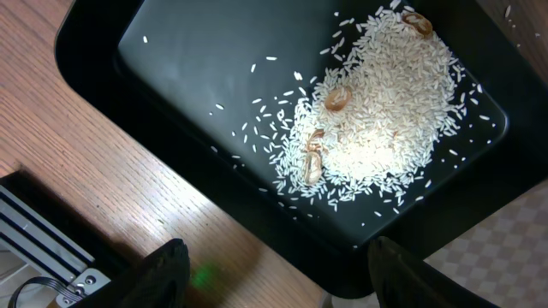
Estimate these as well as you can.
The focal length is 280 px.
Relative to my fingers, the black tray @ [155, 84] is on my left.
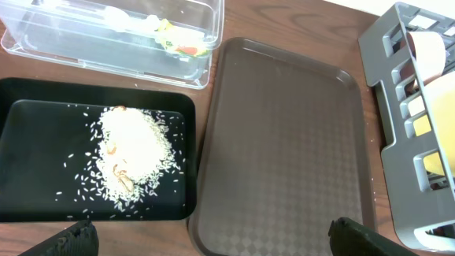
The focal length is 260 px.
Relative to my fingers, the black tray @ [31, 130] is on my left.
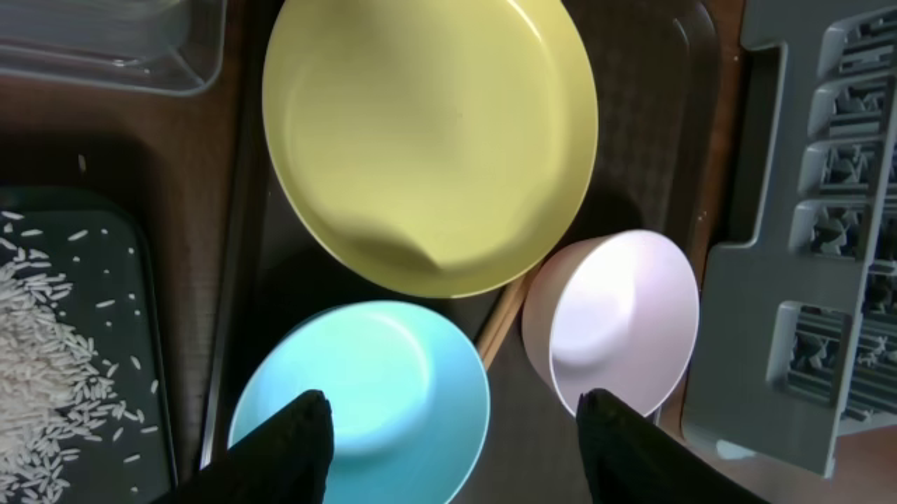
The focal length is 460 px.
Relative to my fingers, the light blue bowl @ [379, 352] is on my left.
